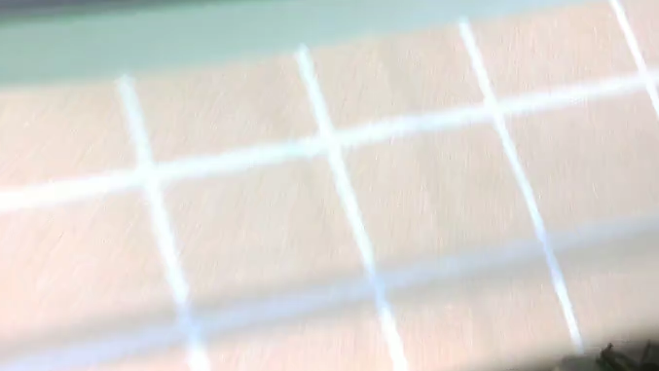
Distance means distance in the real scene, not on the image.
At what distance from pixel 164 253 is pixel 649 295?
119 millimetres

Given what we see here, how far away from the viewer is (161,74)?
0.688 feet

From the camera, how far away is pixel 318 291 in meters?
0.204

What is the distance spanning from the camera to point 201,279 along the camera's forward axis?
19.9 centimetres

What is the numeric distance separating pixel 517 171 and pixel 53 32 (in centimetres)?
11.8

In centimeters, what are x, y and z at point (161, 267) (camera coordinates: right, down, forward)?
(-3.8, 1.9, 19.8)

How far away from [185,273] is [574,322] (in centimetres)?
9.4

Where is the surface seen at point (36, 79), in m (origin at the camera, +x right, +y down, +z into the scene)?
(-0.069, -0.025, 0.204)

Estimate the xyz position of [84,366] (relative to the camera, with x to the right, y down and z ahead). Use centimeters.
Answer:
(-5.3, 3.9, 18.9)

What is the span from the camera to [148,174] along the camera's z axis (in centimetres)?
20.3

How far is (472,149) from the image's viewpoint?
220 millimetres

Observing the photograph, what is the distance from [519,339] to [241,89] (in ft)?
0.293

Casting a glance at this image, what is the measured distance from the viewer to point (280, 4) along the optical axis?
8.71 inches

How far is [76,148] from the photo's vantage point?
0.659ft

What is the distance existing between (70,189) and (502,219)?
0.339 ft

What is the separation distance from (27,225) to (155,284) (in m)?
0.031

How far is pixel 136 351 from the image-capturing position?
0.192 metres

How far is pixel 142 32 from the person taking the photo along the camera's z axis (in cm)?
21.2
